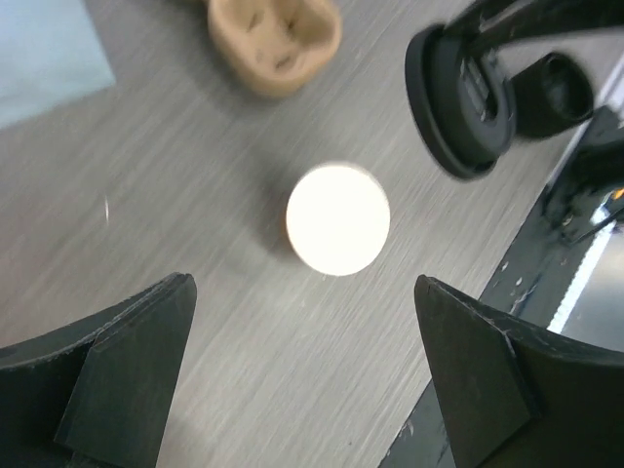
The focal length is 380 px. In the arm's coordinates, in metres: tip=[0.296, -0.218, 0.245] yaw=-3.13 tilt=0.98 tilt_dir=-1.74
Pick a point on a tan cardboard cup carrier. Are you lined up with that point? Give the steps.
Tan cardboard cup carrier: at (278, 43)
Where the gripper would land if lowered straight down: (241, 273)
Gap right in the image ≈ 0.029 m
Gap up in the image ≈ 0.226 m
Image right, in the arm's axes = (cos(yaw), sin(yaw)) = (cos(-3.13), sin(-3.13)) = (-1.000, -0.012)
Image up, in the arm's axes = (-sin(yaw), cos(yaw)) = (0.012, -1.000)
Move = gap right × image right + gap up × image up = 0.029 × (-1.000, -0.012) + 0.226 × (0.012, -1.000) = (-0.026, -0.226) m
Target = tip + move = (0.296, -0.218) + (-0.026, -0.226) = (0.270, -0.444) m
Distance to move = √((-0.026)² + (-0.226)²) = 0.227 m
Lined up (within 0.02 m)? 0.227 ≥ 0.02, so no
